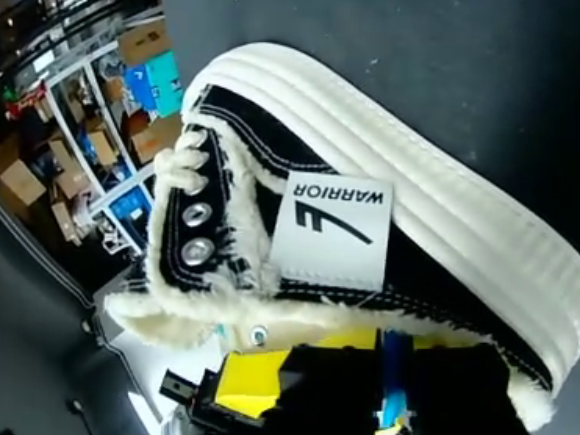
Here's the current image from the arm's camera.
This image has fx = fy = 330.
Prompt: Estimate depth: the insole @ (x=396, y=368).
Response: 7.9 centimeters.

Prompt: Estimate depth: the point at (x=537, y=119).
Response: 6.7 centimeters.

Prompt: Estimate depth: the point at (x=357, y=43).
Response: 11.1 centimeters.

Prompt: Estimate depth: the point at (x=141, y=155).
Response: 281.9 centimeters.

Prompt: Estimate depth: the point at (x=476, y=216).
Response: 9.0 centimeters.

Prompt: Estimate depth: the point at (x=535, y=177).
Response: 7.7 centimeters.

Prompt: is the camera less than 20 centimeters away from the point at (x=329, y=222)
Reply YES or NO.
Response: YES.

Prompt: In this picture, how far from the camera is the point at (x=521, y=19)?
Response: 5.4 centimeters.

